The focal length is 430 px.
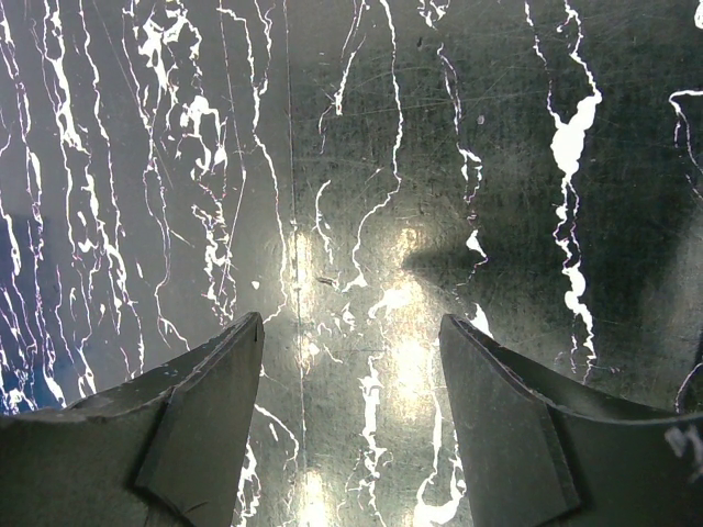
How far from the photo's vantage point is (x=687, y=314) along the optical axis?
14.8 centimetres

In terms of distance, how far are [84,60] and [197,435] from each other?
29.6cm

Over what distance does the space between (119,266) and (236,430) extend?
0.232 m

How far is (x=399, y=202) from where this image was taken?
0.192 m

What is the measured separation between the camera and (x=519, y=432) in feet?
0.261

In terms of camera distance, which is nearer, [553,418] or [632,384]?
[553,418]

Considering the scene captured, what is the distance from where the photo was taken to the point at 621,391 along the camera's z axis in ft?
0.532

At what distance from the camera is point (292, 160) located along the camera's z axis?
0.215 m

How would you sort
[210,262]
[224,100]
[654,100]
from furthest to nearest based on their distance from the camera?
[210,262] > [224,100] > [654,100]

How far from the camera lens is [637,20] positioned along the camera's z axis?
14.1 cm

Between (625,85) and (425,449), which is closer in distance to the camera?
(625,85)

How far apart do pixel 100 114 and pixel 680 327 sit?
335 mm

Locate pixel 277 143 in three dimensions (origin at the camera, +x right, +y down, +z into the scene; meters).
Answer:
(-0.040, -0.063, 0.218)

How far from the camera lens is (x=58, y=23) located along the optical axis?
0.286m

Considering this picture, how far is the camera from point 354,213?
20.4 cm

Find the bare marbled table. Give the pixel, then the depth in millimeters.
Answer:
(352,329), 215 millimeters

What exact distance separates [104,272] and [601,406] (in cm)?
32.6

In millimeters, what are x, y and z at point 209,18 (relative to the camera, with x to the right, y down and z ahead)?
(-77, -132, 225)
